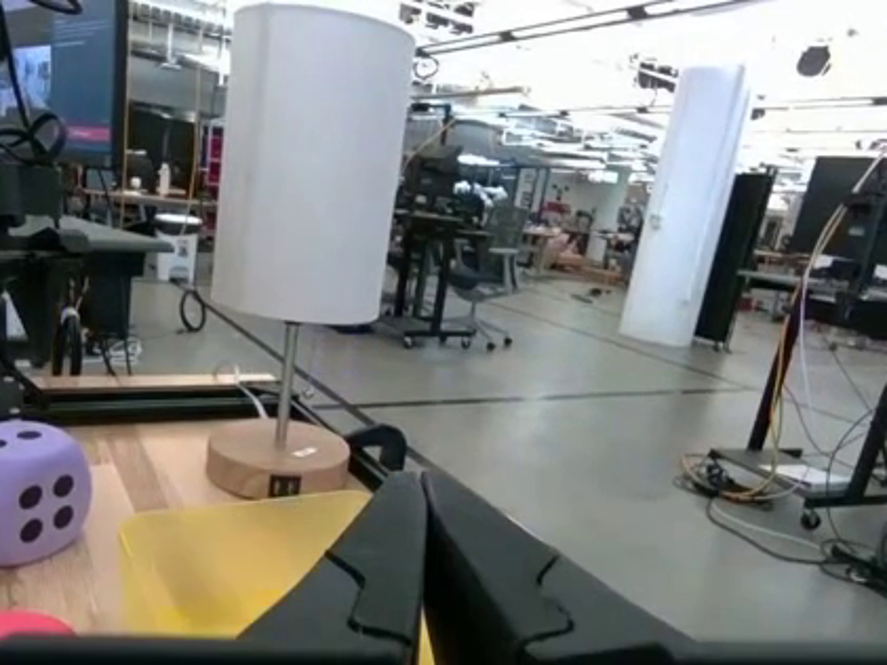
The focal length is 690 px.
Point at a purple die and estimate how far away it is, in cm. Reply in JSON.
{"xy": [9, 466], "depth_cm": 46.1}
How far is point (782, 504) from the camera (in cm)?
307.0
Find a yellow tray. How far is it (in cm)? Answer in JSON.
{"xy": [220, 558], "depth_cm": 46.5}
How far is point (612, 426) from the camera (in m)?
3.838
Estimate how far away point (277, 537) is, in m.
0.481
